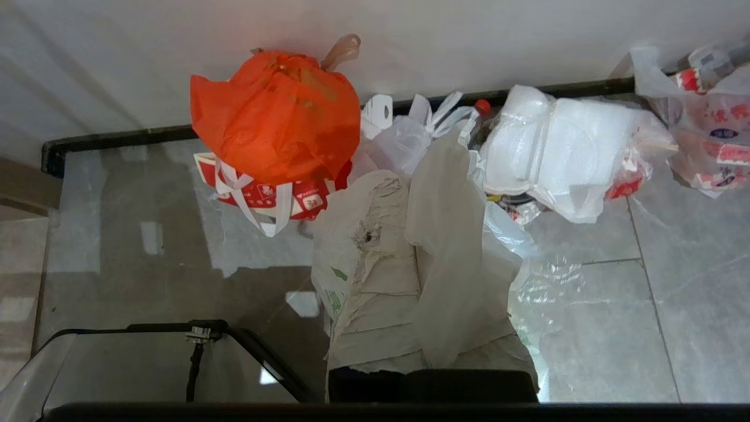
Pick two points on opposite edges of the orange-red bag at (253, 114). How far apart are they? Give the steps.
True span: about 23.7 cm
Edge pixels: (192, 120), (359, 105)
Span in pixels = sqrt((359 - 192)^2 + (120 - 105)^2) = 168 px
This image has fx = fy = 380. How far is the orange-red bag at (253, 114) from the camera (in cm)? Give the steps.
Distance = focal length * true span / span in pixels = 380 * 23.7 / 168 = 53.6 cm
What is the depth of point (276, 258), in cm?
76.4
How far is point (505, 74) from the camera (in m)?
0.727
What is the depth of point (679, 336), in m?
0.703
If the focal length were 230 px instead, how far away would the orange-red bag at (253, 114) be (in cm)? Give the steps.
Distance = focal length * true span / span in pixels = 230 * 23.7 / 168 = 32.4 cm
